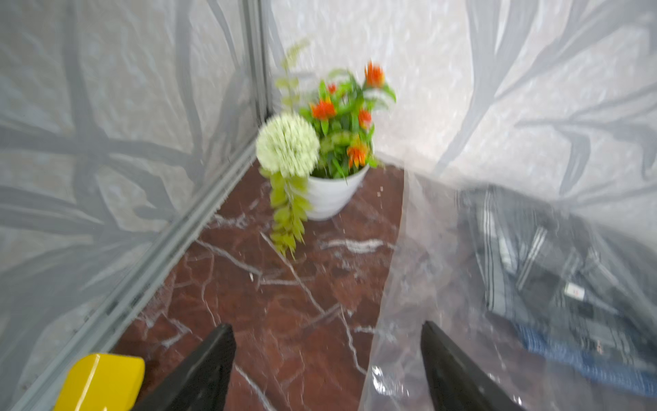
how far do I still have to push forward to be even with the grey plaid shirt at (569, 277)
183 mm
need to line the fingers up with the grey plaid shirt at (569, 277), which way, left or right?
right
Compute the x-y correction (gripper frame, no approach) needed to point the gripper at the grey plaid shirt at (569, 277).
344 mm to the right; 146 mm down
